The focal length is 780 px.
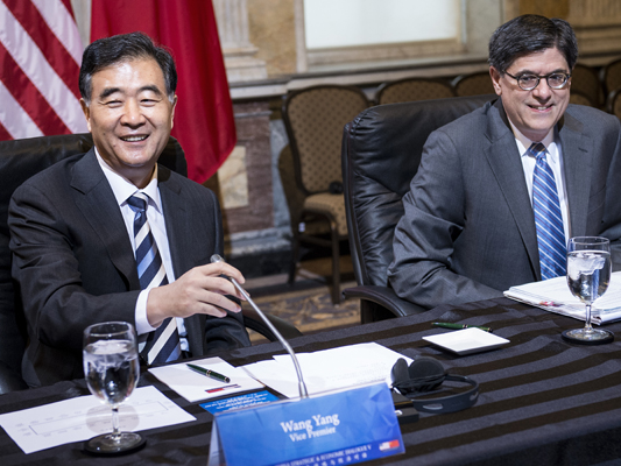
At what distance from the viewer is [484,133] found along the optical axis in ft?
7.11

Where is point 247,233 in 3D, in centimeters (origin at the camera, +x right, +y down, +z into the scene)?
(-40, 0, 504)

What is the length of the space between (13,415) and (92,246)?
58 centimetres

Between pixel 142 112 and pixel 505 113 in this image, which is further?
pixel 505 113

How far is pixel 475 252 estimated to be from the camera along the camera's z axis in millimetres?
2147

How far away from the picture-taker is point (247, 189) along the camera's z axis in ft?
16.3

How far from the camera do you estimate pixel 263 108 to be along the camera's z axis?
4.93 m

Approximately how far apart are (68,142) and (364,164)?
822 mm

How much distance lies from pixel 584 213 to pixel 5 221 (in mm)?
1515

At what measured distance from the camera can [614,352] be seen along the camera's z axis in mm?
1425

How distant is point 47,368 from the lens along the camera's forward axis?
5.75 ft

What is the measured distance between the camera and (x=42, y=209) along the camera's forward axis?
175 cm

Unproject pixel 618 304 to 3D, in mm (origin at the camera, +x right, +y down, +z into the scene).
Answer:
(640, 149, 1623)

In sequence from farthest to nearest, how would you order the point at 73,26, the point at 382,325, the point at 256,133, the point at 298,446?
the point at 256,133, the point at 73,26, the point at 382,325, the point at 298,446

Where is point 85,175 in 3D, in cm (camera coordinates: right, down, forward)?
(-52, -13, 183)

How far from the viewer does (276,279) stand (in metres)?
5.01

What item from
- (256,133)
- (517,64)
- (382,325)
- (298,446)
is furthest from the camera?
(256,133)

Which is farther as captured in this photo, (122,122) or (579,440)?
(122,122)

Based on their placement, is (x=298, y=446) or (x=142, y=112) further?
(x=142, y=112)

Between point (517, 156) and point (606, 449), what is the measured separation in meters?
1.13

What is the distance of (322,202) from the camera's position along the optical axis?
179 inches

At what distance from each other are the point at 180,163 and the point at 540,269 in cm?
103

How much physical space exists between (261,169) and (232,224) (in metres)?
0.40
